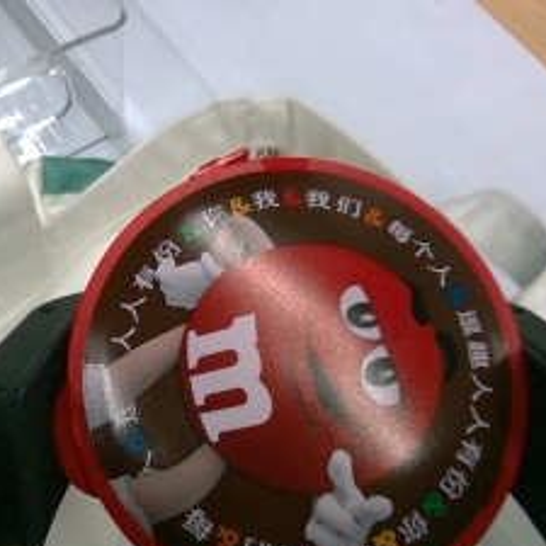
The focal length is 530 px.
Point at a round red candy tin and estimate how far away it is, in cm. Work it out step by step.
Location: (299, 399)
Edges: (71, 368), (520, 368)
Apparent size = 520 - 71 = 449 px
Physical size ≈ 6.7 cm
Depth = focal length * physical size / apparent size = 530 * 6.7 / 449 = 7.9 cm
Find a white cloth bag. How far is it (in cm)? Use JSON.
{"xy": [3, 285], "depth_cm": 18.1}
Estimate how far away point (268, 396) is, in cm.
7.7
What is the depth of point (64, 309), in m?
0.090
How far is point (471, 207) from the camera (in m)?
0.223
